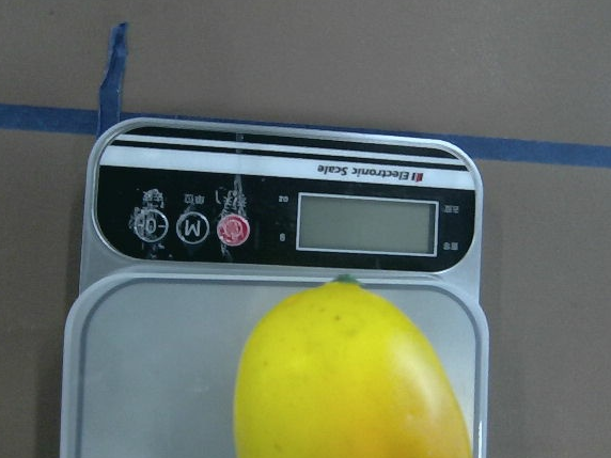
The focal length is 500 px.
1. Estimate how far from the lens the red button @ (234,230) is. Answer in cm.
17.8
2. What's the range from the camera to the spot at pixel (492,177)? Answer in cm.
21.1
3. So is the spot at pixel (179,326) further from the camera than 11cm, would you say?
yes
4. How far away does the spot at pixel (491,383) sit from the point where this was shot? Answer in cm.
20.9
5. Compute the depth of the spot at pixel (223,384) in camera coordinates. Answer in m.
0.166
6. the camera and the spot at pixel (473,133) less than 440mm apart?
yes
